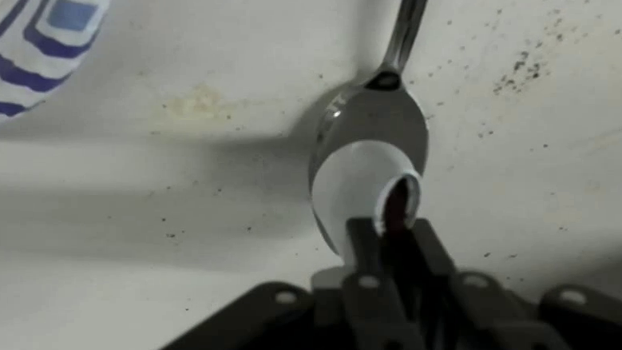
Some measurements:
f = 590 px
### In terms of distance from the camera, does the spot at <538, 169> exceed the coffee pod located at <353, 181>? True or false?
True

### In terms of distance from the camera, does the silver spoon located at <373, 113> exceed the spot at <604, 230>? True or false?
False

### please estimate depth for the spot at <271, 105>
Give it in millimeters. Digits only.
209

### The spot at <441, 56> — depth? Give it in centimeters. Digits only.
20.0

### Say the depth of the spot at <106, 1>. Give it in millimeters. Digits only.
149

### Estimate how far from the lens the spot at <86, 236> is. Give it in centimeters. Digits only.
24.4

